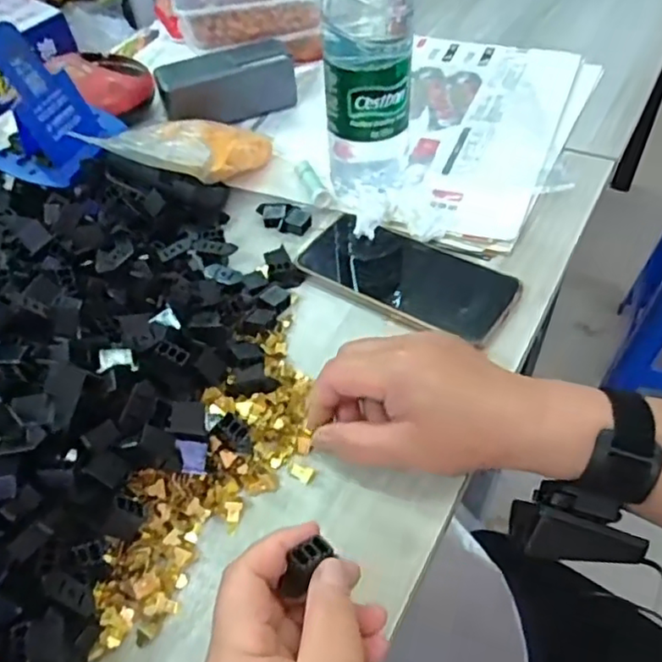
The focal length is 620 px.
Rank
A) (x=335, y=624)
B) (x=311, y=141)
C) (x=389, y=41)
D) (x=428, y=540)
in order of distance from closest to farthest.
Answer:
(x=335, y=624) < (x=428, y=540) < (x=389, y=41) < (x=311, y=141)

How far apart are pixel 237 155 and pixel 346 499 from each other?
12.81 inches

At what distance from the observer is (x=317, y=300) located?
0.460 metres

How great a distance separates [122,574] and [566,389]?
0.840 ft

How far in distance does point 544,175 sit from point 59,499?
450 millimetres

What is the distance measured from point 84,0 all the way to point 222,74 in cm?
154.4

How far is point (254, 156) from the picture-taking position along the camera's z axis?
0.553 m

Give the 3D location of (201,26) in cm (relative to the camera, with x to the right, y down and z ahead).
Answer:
(-13.5, -31.4, 67.1)

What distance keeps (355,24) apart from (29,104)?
0.268 meters

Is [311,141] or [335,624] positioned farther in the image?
[311,141]

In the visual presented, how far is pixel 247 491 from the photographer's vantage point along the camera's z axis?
1.155ft

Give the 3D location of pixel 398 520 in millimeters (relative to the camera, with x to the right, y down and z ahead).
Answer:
(37, 106, 337)

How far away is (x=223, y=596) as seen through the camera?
0.816 ft

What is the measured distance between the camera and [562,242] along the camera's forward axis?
49.0cm

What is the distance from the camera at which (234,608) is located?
0.241 m

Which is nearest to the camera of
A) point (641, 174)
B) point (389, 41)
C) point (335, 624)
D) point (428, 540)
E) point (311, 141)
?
point (335, 624)

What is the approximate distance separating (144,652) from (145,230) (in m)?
0.312

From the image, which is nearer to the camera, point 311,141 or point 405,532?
point 405,532

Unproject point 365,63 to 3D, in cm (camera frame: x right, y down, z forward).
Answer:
(2.5, -19.2, 46.8)

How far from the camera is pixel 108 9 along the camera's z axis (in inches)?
74.57

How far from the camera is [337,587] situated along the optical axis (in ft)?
0.847

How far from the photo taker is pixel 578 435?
0.317 meters
